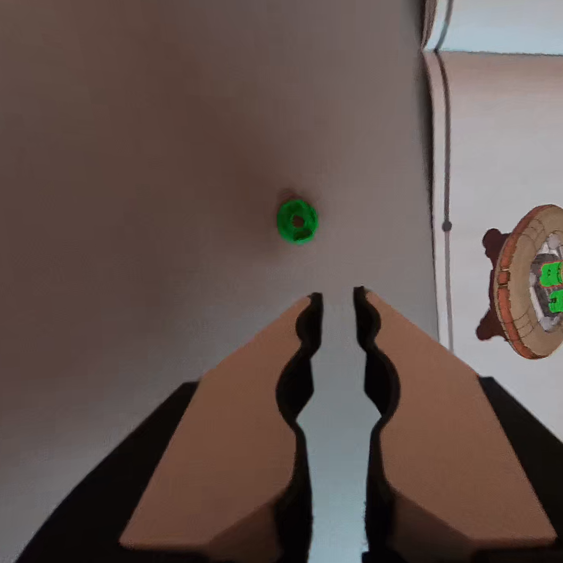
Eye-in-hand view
### Roughly how far is the point at (82, 525) from the point at (283, 1) in the actual scene?
0.167 m.

### Would you say the point at (390, 286) or the point at (82, 525) is farther from the camera?
The point at (390, 286).

### If I drew a straight line from the point at (459, 494) to the point at (421, 176), how long would it be?
0.142 m.

### Compared with the point at (459, 494), is the point at (283, 1) closer to the camera? Reply YES or NO.
NO.

### Give me the depth of the point at (29, 310).
0.154 m.

### Can you tell how far the point at (502, 555) is from the camera?
0.053 m.

### Estimate the distance that separates the point at (390, 286) and the point at (29, 310).
0.129 m.

### Report the depth value at the point at (421, 176).
0.178 m.

